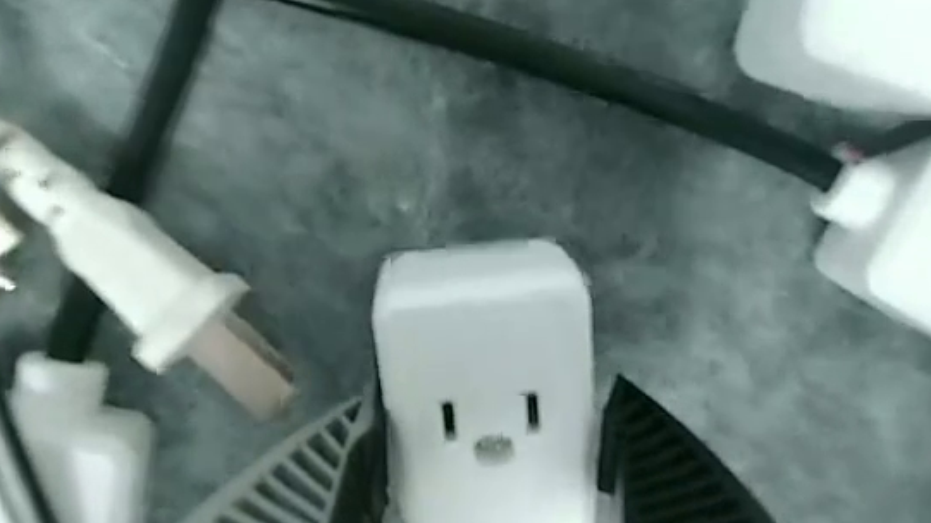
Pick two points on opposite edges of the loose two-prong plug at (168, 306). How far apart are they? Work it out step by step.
True size ≈ 5.2 cm
Opposite edges: (5, 192), (293, 393)
Apparent size = √((293 - 5)² + (393 - 192)²) = 351 px
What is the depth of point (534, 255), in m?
0.106
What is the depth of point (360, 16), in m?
0.110
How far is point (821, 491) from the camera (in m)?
0.147
